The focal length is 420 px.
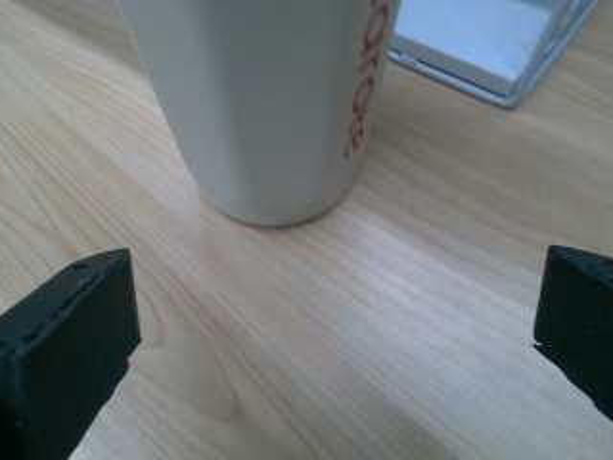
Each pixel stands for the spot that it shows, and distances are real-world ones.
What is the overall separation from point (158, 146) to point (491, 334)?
16.0 cm

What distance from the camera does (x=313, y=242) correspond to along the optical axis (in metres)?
0.165

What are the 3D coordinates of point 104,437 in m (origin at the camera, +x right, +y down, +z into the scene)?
(-0.062, 0.064, 0.126)

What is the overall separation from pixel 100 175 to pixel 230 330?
9.6 centimetres

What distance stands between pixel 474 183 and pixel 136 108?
0.541 ft

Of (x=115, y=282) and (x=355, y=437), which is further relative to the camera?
(x=355, y=437)

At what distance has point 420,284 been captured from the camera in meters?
0.156

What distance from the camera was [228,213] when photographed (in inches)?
6.57

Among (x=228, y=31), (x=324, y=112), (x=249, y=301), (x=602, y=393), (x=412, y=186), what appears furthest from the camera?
(x=412, y=186)

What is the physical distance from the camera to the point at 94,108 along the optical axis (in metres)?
0.206

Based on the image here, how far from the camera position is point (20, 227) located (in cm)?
16.7

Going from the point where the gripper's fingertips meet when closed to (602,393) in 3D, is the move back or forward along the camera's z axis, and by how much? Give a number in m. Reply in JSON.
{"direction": "back", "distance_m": 0.041}

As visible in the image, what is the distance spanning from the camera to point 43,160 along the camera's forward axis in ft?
0.614

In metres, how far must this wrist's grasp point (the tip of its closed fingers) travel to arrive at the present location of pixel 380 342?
0.049

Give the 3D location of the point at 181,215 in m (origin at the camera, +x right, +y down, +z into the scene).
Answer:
(-0.052, -0.006, 0.171)

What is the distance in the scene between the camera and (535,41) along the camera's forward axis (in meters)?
0.208

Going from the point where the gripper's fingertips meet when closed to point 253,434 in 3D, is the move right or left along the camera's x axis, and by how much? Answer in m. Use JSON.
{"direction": "left", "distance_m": 0.023}

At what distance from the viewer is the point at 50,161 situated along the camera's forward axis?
0.613 feet

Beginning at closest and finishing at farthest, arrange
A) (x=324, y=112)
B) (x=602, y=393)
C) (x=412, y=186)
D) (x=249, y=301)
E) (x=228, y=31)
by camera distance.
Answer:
(x=602, y=393), (x=228, y=31), (x=324, y=112), (x=249, y=301), (x=412, y=186)

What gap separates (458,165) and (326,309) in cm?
9.2

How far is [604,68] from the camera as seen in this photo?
228mm

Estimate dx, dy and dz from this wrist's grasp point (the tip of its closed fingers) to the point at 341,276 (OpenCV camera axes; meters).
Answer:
(0.007, 0.011, 0.045)

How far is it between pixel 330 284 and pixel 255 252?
0.032 metres

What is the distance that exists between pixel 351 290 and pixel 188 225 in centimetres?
7.0

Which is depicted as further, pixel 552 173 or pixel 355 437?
pixel 552 173

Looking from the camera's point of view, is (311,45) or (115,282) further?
(311,45)

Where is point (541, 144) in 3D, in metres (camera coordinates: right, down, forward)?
(0.109, -0.040, 0.196)
